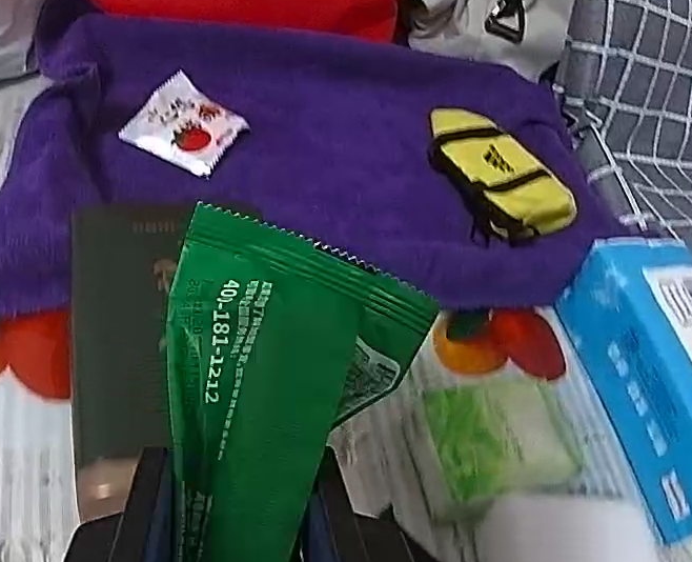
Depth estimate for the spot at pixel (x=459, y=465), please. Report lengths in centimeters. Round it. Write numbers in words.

Twenty-six centimetres

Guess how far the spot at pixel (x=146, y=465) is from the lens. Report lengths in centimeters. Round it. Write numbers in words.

Eleven centimetres

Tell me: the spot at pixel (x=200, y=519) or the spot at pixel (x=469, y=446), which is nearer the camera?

The spot at pixel (x=200, y=519)

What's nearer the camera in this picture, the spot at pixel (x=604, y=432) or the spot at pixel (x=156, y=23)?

The spot at pixel (x=604, y=432)

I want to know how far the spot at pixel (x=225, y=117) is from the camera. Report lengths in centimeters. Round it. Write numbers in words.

Thirty-eight centimetres

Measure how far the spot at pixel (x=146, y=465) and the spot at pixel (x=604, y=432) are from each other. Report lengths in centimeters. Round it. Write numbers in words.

Twenty-eight centimetres

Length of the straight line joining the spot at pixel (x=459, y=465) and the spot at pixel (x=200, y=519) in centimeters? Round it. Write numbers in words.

Seventeen centimetres

